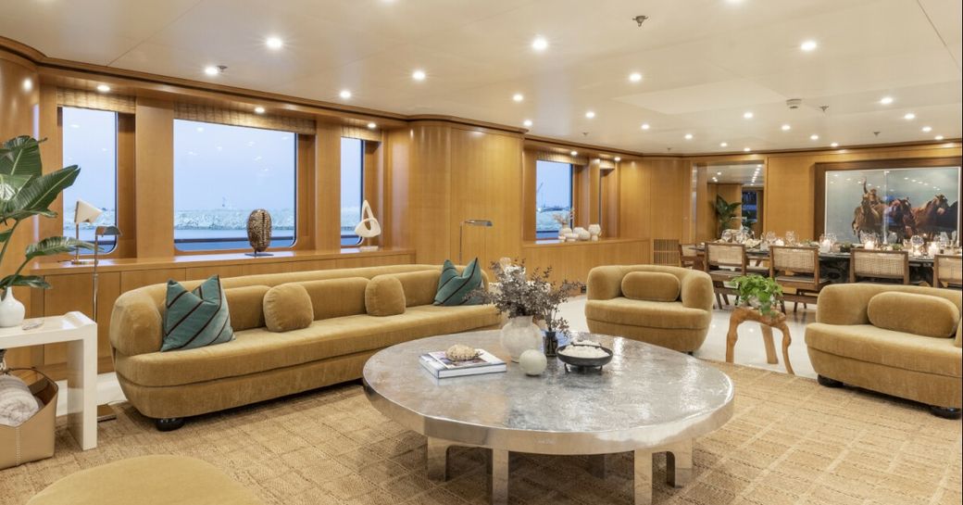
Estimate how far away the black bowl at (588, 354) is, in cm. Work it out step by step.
Endpoints: (557, 353), (612, 358)
Physical span ≈ 29.7 cm
Apparent span = √((612 - 557)² + (358 - 353)²) = 55 px
Focal length ≈ 580 px
Depth = focal length × physical span / apparent span = 580 × 29.7 / 55 = 313.2 cm
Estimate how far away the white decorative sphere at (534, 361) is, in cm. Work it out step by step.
Endpoints: (518, 362), (547, 362)
Physical span ≈ 15.2 cm
Apparent span = 547 - 518 = 29 px
Depth = focal length × physical span / apparent span = 580 × 15.2 / 29 = 304.0 cm
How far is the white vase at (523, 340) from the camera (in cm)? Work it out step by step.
Endpoints: (518, 316), (518, 361)
Physical span ≈ 25.8 cm
Apparent span = 361 - 316 = 45 px
Depth = focal length × physical span / apparent span = 580 × 25.8 / 45 = 332.5 cm
